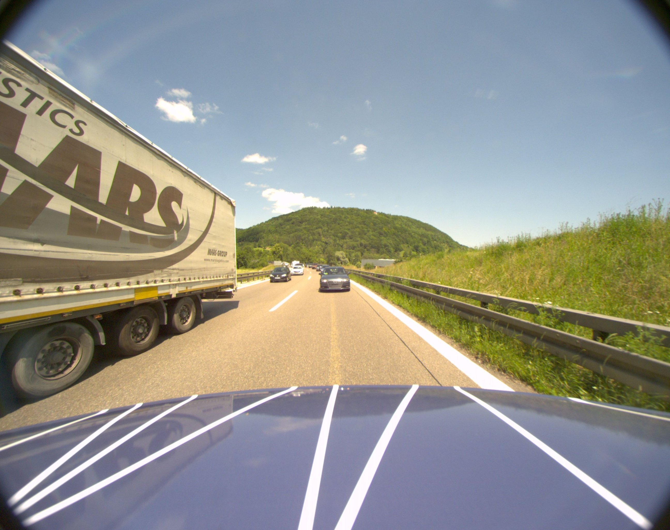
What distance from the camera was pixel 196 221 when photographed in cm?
609

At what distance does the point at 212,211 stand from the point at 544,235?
42.7 ft

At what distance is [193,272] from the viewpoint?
232 inches

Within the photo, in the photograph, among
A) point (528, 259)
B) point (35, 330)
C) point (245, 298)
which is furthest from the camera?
point (245, 298)

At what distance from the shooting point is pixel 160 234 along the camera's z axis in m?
4.77

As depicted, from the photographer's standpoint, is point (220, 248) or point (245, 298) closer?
point (220, 248)

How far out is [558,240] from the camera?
955cm

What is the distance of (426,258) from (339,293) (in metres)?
13.2

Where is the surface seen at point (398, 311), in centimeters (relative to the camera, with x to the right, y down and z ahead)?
(207, 146, 783)

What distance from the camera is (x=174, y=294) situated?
5.16 meters

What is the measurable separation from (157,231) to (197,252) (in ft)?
4.60

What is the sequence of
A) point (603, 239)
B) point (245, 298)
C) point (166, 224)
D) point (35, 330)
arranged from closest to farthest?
1. point (35, 330)
2. point (166, 224)
3. point (603, 239)
4. point (245, 298)

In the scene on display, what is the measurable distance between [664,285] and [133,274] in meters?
9.66

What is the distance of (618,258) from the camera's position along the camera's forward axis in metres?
5.81

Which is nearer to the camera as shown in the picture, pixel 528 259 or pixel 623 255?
pixel 623 255

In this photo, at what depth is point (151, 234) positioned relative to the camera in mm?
4524

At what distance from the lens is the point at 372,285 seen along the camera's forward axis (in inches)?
574

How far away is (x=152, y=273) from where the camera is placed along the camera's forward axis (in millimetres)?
4543

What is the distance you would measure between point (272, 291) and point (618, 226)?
15625mm

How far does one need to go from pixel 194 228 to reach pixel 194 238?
249mm

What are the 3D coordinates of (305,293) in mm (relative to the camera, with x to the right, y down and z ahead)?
(-1740, 1493, 13493)

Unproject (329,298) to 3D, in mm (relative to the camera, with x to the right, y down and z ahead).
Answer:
(-343, 1483, 11232)

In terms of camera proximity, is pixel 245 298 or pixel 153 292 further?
pixel 245 298
